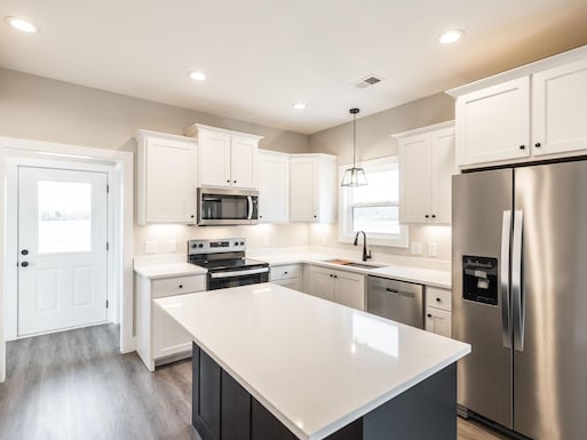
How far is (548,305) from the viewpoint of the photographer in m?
1.97

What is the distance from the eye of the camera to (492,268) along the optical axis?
2206mm

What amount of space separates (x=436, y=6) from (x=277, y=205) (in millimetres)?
2838

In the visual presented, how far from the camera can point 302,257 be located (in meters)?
4.44

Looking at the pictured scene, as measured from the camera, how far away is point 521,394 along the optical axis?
2.09 m

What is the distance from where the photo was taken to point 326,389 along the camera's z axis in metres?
1.06

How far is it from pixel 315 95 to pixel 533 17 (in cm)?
190

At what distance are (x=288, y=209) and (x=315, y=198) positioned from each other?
1.27ft

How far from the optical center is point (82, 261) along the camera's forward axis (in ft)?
14.3

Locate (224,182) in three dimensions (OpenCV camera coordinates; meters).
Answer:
(-0.78, -0.43, 3.83)

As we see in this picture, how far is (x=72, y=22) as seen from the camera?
2253mm

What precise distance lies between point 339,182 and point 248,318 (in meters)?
3.15

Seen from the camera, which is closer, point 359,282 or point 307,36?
point 307,36

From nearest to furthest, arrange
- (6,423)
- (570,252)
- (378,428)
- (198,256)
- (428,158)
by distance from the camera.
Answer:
1. (378,428)
2. (570,252)
3. (6,423)
4. (428,158)
5. (198,256)

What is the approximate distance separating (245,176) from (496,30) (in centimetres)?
271

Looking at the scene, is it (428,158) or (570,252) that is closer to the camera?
(570,252)

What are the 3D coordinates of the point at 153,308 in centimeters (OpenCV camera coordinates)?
(-132, 83, 316)

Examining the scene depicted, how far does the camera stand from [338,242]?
4591 millimetres

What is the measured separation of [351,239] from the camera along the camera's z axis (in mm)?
4404

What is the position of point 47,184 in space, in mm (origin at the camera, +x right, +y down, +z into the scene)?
(-3005, -431, 4107)

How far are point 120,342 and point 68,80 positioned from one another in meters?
2.75

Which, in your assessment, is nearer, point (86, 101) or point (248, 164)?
point (86, 101)

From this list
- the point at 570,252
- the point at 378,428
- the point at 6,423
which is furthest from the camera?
the point at 6,423
